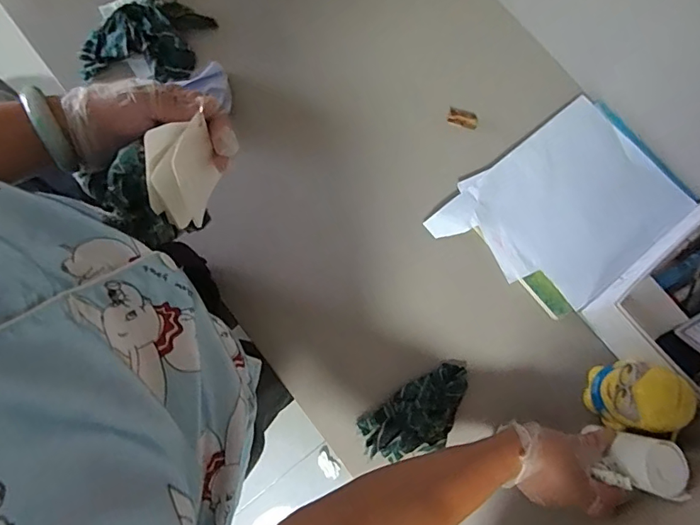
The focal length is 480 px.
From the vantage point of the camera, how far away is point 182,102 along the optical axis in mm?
384

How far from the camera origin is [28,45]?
42.75 inches

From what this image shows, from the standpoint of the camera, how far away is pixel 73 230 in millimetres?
306

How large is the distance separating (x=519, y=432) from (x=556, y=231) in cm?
26.3

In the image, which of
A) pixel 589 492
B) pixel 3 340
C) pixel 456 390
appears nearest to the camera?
pixel 3 340

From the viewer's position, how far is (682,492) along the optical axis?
0.453m

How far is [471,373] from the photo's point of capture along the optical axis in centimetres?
60.3

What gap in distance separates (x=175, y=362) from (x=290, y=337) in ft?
0.984

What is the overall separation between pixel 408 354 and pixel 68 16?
3.549 ft

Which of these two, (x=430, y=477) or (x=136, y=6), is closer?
(x=430, y=477)

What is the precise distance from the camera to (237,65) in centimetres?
66.9

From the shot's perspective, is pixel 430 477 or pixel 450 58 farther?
pixel 450 58

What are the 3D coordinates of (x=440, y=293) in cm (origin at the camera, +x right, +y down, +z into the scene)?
(11.8, 4.0, 61.8)

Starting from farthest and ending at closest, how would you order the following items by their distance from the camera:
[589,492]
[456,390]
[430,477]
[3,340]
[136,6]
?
[136,6] > [456,390] > [589,492] > [430,477] > [3,340]

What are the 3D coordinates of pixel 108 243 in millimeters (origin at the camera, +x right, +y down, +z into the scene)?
(-159, -13, 314)

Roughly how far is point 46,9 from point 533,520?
132.5 centimetres

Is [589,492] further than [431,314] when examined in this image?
No

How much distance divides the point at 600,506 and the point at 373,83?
1.971 feet

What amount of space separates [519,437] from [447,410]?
9.1cm

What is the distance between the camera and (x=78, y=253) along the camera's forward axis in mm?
301

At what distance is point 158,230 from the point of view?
393mm

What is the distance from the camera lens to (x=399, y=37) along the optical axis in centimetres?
70.5

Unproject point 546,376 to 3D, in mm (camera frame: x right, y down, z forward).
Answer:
(249, 144, 603)
